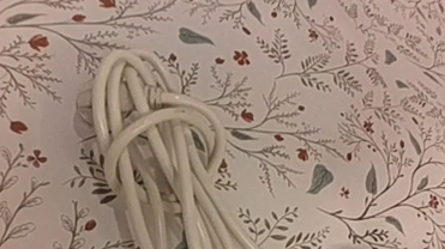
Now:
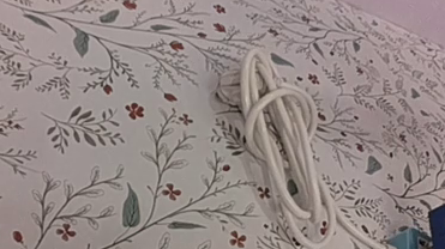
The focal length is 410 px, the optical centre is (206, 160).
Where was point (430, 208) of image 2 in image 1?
[401, 224]
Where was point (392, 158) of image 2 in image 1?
[351, 161]
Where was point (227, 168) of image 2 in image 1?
[91, 225]
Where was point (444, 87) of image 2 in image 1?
[429, 43]
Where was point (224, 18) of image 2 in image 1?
out of view
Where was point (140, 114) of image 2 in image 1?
out of view
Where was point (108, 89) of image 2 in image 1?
out of view
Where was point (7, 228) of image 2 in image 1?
out of view
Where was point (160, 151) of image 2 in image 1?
out of view
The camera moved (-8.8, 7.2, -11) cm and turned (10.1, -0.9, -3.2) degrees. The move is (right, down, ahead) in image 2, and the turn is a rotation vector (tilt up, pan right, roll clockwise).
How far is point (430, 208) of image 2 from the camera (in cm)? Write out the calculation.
Same point in image 1: (401, 224)
Lens distortion: too large to triangulate
Depth ≈ 43.0 cm
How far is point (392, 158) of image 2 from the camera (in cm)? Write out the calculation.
Same point in image 1: (351, 161)
Lens distortion: too large to triangulate
Depth ≈ 45.0 cm
